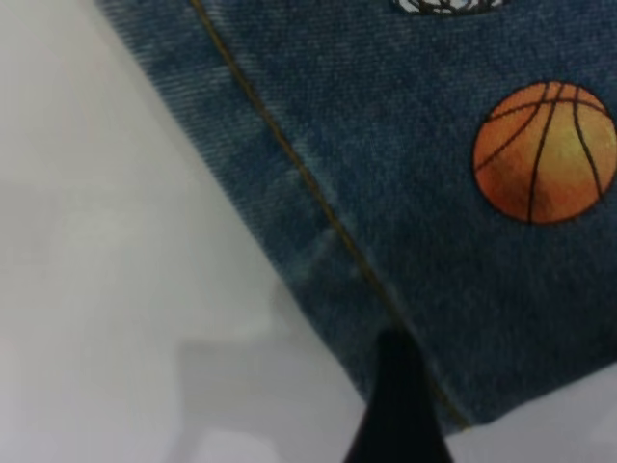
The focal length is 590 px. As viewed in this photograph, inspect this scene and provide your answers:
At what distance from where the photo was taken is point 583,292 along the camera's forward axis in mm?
134

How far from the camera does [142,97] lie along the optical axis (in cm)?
13.8

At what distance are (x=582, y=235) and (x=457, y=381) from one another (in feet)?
0.14

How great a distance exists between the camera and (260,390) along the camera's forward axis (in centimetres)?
14.7

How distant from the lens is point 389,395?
0.324ft

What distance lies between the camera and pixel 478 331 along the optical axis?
136 millimetres

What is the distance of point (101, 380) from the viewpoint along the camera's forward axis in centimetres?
15.9

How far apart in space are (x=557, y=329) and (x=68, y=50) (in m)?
0.13

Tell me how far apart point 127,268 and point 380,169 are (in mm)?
68

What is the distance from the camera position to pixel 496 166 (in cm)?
13.2

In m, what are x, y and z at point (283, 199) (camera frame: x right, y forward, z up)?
(-0.007, 0.136, 0.009)

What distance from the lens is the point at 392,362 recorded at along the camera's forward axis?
0.364 ft

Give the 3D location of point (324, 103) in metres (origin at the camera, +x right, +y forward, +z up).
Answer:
(0.002, 0.132, 0.030)

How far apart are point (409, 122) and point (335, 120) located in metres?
0.02

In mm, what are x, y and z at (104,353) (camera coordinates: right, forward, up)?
(-55, 157, -30)

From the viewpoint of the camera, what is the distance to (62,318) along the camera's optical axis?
15.7 cm

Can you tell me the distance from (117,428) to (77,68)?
0.09 meters

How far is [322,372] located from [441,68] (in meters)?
0.08
